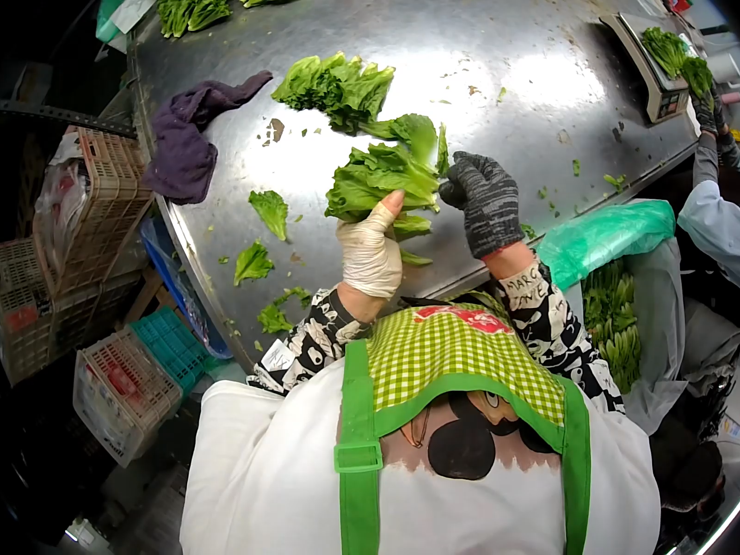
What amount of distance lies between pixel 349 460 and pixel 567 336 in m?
0.280

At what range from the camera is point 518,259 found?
276mm

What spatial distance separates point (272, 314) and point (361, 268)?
260 mm

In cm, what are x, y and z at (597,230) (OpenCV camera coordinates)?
(37.5, -8.0, 35.3)

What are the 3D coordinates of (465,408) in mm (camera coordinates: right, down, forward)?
(72, 99, 189)

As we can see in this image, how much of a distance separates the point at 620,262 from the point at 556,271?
346mm

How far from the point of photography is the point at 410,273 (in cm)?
45.9

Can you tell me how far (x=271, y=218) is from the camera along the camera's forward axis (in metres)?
0.441

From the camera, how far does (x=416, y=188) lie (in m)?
0.285

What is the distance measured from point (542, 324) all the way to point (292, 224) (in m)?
0.398

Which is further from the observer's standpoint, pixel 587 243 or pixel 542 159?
pixel 542 159

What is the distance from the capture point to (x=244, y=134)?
41.8cm

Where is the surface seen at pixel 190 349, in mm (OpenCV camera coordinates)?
(-919, 361, 1206)

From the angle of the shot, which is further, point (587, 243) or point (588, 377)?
point (587, 243)

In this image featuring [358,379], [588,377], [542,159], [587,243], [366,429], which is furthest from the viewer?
[542,159]

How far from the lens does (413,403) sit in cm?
18.4

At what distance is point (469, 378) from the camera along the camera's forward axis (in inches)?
6.84

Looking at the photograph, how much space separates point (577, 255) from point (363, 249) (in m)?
0.333

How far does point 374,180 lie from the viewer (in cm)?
26.6

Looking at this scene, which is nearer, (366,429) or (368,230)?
(366,429)

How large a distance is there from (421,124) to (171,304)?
1.460 metres

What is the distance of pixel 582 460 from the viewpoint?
0.125 m

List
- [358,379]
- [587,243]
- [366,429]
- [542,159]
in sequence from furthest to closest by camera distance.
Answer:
[542,159] → [587,243] → [358,379] → [366,429]
